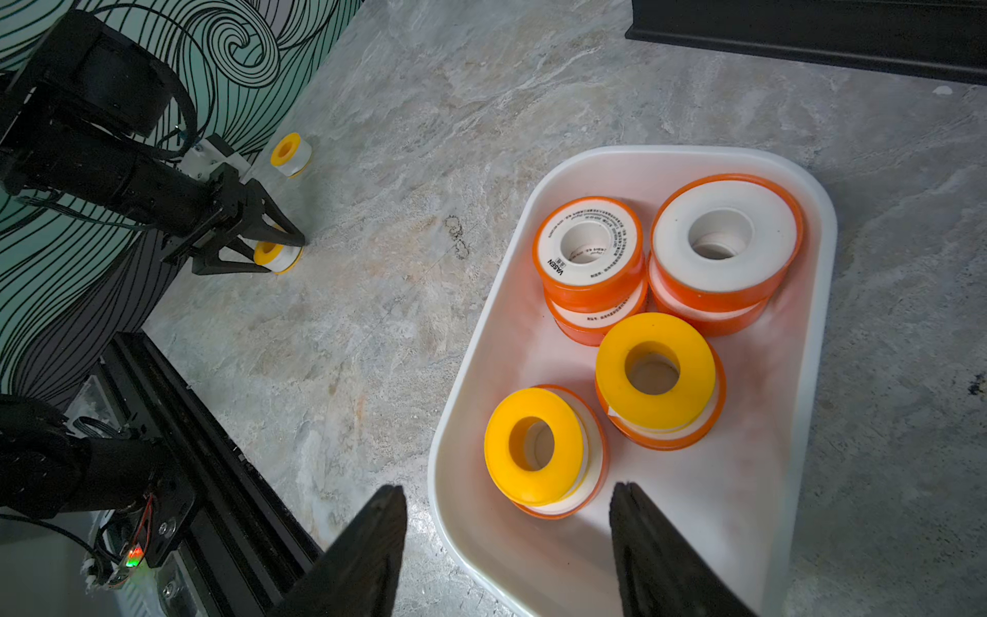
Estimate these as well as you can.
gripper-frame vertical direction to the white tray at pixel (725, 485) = down
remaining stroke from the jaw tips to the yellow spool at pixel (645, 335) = 3.9 inches
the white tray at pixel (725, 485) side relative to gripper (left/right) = right
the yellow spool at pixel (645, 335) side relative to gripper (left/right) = right
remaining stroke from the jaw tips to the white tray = 2.6 inches
